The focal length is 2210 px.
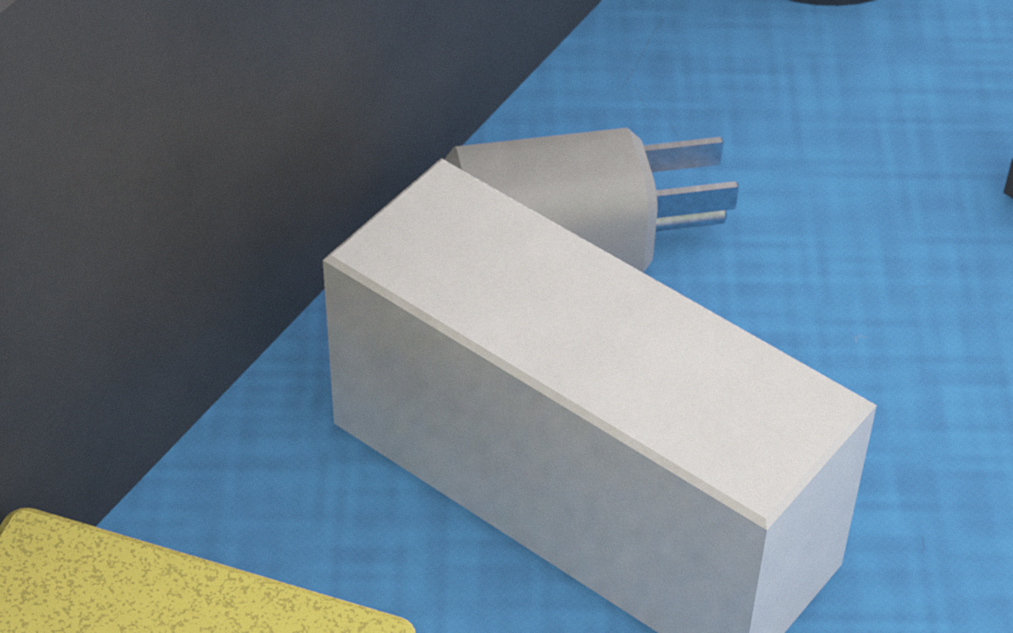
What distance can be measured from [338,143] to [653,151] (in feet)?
0.209

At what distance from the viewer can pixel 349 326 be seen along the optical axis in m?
0.392

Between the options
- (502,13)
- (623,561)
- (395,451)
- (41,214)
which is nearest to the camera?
(41,214)

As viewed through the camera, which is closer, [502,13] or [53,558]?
[53,558]

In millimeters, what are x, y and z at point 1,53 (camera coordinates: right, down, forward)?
(-72, -38, 318)

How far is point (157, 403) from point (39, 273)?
5.8 cm

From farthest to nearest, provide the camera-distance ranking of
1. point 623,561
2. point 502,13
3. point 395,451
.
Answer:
point 502,13 → point 395,451 → point 623,561

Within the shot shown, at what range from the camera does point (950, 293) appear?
0.443 m

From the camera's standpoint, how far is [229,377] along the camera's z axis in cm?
42.2

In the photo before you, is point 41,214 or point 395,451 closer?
point 41,214

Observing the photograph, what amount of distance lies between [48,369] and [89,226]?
0.026 m

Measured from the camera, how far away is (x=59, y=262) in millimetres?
354

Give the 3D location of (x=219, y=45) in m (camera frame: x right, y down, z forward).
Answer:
(-0.048, -0.045, 0.368)

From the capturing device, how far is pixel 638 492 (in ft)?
1.194

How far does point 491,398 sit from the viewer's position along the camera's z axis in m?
0.376

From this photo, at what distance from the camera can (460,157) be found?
42.9 centimetres

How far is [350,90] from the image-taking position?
0.415 m

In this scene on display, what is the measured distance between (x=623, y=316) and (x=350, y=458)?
0.222 feet

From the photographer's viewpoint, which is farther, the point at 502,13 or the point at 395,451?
the point at 502,13

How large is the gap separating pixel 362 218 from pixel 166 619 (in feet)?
0.378

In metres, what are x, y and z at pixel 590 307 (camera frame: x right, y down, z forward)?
(0.014, -0.002, 0.376)

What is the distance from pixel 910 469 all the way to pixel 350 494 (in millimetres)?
104

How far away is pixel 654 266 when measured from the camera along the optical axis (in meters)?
0.447
